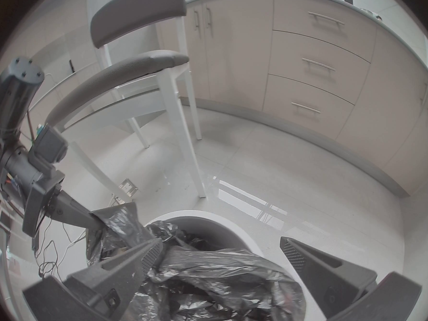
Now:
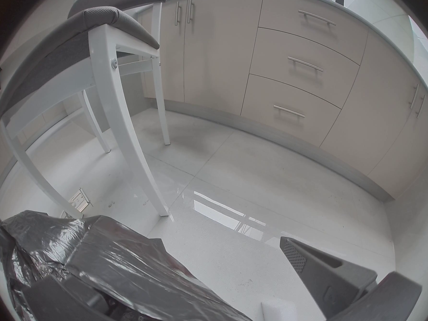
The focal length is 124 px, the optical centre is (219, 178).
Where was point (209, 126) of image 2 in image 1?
[234, 121]
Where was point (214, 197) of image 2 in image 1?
[241, 183]
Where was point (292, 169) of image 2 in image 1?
[308, 160]
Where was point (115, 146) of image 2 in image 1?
[153, 142]
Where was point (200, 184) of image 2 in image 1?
[230, 172]
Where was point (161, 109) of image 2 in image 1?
[193, 109]
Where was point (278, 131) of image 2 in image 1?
[297, 125]
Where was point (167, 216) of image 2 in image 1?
[204, 197]
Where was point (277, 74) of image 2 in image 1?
[294, 74]
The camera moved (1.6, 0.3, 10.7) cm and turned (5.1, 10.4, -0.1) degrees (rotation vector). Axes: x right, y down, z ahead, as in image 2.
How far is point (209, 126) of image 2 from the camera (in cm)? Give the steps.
Match in image 1: (234, 121)
Lens distortion: small
With the camera's turn undone = (234, 121) rotated by (-5.1, -10.4, 0.1) degrees = (211, 134)
Parallax in y = 134 - 126 = 8 px, too small to triangulate
Depth by eye ≈ 73.8 cm
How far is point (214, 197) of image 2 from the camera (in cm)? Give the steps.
Match in image 1: (241, 183)
Lens distortion: small
With the camera's turn undone = (241, 183) rotated by (-5.1, -10.4, 0.1) degrees = (218, 194)
Parallax in x = 218 - 214 = 4 px, too small to triangulate
Depth by eye ≈ 41.4 cm
